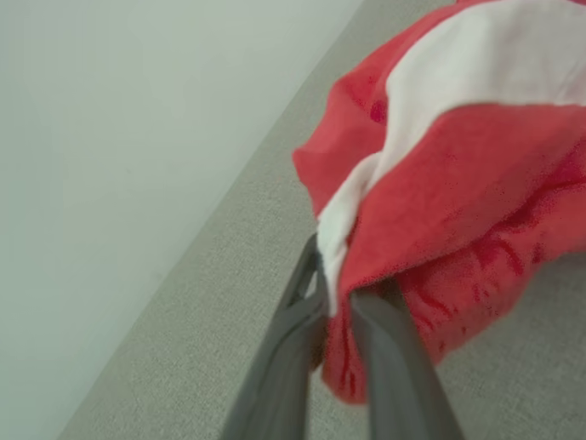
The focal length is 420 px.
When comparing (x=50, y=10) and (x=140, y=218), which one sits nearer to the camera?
(x=50, y=10)

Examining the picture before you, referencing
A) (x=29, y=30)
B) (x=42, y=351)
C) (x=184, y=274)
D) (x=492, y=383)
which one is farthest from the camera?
(x=42, y=351)

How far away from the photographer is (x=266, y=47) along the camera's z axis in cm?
58.0

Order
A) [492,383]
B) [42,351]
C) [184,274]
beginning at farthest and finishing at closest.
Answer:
[42,351] → [184,274] → [492,383]

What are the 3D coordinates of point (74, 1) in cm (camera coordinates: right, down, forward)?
(-22.4, -22.6, 45.4)

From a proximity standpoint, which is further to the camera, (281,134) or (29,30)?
(29,30)

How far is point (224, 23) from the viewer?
543 mm

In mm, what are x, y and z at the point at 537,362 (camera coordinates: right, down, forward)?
(97, 56, 152)

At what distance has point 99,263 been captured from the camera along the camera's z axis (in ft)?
1.696

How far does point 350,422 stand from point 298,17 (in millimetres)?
558

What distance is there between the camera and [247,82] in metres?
0.575

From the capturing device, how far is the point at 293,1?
58.6cm

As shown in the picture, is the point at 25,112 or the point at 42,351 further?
the point at 42,351

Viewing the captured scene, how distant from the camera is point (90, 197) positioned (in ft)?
1.639

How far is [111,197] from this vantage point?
0.511 m

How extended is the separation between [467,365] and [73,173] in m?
0.461

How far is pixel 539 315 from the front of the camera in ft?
0.529

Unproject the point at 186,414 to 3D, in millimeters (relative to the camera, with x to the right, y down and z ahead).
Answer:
(-61, 114, 246)

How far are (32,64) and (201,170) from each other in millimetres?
208

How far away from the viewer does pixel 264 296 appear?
0.261m

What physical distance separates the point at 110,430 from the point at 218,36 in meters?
0.453

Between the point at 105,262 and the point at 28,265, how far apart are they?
3.01 inches

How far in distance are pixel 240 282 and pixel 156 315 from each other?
9.7 cm
